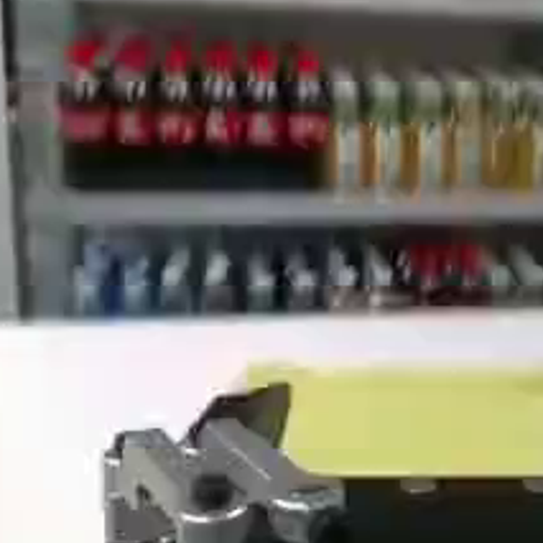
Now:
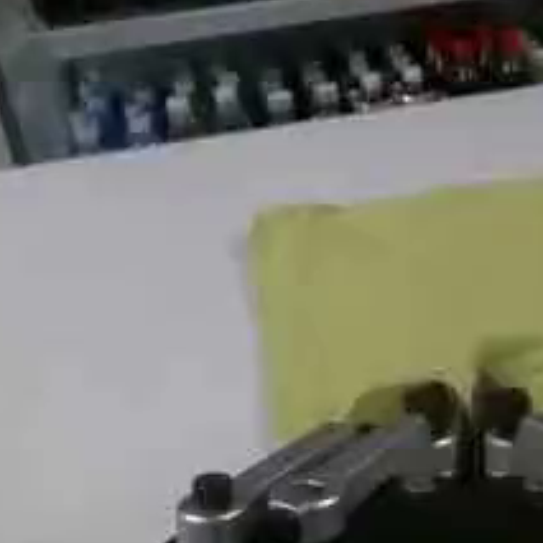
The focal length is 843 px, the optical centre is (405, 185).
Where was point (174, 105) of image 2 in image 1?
[169, 275]
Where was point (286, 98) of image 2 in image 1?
[270, 282]
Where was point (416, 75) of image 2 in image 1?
[386, 277]
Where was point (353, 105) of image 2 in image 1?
[326, 297]
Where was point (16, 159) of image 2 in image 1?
[21, 305]
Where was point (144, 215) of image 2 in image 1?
[150, 370]
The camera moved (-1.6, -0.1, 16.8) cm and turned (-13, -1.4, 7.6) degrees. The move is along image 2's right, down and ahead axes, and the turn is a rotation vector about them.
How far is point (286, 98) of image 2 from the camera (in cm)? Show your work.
Same point in image 1: (270, 282)
Lens distortion: small
With the camera's turn undone = (270, 282) rotated by (13, 1.4, -7.6) degrees = (293, 106)
Shift in y = 106 − 98 = 8 px, too small to triangulate
Depth ≈ 128.4 cm
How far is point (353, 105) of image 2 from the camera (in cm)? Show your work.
Same point in image 1: (326, 297)
Lens distortion: small
With the camera's turn undone = (326, 297) rotated by (13, 1.4, -7.6) degrees = (350, 113)
Shift in y = 113 − 105 = 8 px, too small to triangulate
Depth ≈ 131.9 cm
